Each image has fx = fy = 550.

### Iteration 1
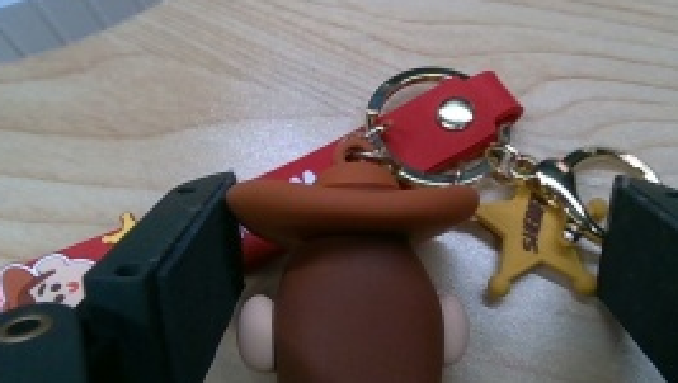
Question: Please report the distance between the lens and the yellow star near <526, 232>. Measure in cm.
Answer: 10.3

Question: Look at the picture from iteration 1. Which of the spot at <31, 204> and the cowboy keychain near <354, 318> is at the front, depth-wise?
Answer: cowboy keychain near <354, 318>

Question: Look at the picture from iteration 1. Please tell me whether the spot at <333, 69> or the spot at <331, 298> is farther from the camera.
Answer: spot at <333, 69>


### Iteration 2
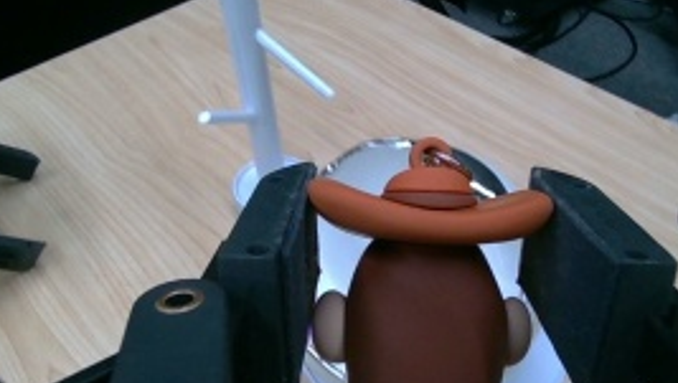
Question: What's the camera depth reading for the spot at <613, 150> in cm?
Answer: 41.8


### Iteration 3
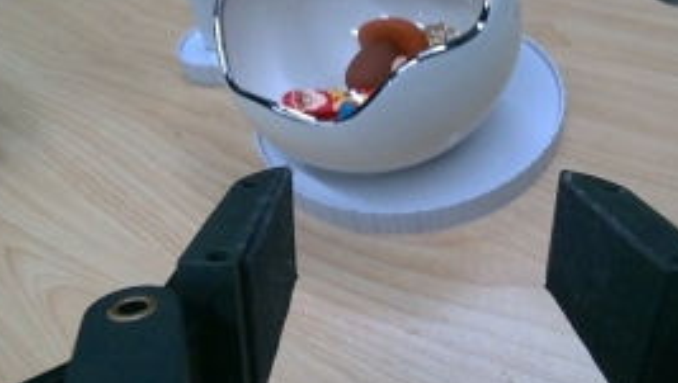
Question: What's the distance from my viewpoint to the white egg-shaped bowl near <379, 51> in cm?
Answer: 27.4

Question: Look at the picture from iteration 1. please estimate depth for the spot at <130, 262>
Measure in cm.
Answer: 6.7

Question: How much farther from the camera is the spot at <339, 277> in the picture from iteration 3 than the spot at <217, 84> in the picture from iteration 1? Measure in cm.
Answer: 11.7

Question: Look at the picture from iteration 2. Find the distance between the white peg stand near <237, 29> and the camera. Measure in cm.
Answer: 30.3

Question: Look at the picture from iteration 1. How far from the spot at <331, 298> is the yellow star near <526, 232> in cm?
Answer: 4.5

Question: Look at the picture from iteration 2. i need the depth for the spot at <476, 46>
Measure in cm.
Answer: 52.8

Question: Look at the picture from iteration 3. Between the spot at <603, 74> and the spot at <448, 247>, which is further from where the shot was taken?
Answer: spot at <603, 74>

